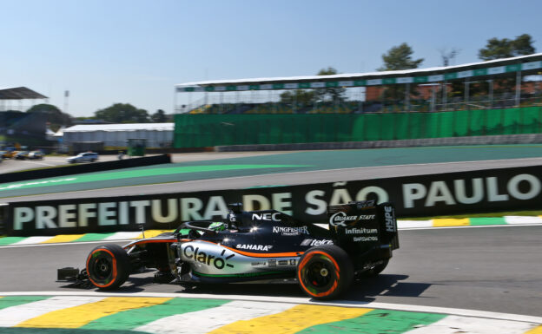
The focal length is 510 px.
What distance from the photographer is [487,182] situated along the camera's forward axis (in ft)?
39.5

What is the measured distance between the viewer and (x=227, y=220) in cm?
758

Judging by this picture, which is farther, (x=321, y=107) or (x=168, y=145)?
(x=168, y=145)

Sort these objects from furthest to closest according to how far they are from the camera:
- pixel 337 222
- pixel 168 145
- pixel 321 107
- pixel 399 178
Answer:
pixel 168 145 → pixel 321 107 → pixel 399 178 → pixel 337 222

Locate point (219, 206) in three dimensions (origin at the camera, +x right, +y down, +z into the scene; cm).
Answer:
(-133, 103, 1327)

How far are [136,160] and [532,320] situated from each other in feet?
101

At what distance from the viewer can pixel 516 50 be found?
7312 centimetres

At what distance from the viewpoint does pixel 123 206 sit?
552 inches

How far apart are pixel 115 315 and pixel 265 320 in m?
2.02

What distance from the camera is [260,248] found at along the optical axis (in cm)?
701

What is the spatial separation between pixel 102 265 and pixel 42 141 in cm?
7278

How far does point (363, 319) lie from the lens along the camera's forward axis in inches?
223

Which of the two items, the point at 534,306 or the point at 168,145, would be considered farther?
the point at 168,145

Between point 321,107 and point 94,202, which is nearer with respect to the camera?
point 94,202

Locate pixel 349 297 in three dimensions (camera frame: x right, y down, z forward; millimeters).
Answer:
(1018, 1688, 6664)

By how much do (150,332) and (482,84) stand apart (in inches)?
1913

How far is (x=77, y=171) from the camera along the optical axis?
3209cm

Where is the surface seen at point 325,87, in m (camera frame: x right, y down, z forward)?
(5.50, -8.10, 52.16)

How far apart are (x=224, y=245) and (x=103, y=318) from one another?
1.85 metres

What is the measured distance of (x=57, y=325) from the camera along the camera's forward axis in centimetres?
618

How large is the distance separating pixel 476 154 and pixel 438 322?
2335cm

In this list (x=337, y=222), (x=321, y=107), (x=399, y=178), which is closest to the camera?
(x=337, y=222)

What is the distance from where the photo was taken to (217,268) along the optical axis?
23.8 ft
